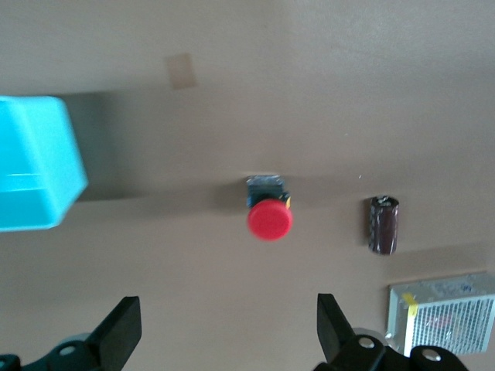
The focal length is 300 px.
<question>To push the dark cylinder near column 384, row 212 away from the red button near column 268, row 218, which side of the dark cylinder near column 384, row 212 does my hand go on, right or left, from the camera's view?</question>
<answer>Left.</answer>
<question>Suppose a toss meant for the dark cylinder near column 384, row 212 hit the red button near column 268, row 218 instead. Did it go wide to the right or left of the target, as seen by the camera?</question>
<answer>Left.</answer>
